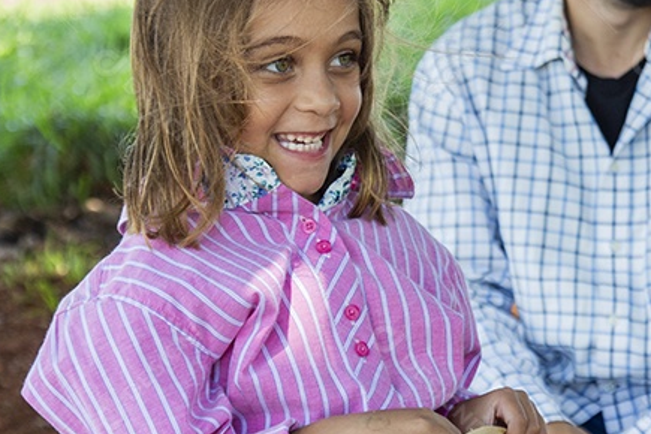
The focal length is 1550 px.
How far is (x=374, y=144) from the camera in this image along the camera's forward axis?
5.95ft

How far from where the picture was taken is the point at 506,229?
2.87 meters

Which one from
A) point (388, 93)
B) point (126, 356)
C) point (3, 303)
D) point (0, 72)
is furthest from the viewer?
point (0, 72)

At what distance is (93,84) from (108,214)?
1.28m

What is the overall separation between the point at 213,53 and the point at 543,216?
132 centimetres

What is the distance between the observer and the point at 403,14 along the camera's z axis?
190 centimetres

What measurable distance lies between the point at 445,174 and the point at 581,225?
270 millimetres

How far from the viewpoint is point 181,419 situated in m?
1.55

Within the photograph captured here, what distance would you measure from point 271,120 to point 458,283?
35 cm

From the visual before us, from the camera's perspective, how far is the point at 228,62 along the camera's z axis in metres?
1.65

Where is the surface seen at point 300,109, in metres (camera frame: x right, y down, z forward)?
(-0.03, -0.11, 1.67)

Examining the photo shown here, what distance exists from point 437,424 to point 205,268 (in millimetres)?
302

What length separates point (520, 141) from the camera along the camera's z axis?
2884 mm

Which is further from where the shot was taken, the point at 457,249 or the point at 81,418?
the point at 457,249

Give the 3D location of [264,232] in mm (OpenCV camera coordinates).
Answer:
(-68, 17, 1715)

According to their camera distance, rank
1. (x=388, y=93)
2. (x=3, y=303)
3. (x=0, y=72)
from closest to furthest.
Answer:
(x=388, y=93) < (x=3, y=303) < (x=0, y=72)

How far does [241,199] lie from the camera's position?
172cm

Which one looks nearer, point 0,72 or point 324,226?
point 324,226

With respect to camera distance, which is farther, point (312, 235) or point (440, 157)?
point (440, 157)

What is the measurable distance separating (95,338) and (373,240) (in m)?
0.37

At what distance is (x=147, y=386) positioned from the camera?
5.11ft

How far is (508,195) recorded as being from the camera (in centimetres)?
287

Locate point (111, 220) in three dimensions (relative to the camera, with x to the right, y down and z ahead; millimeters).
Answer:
(-788, 14, 5697)
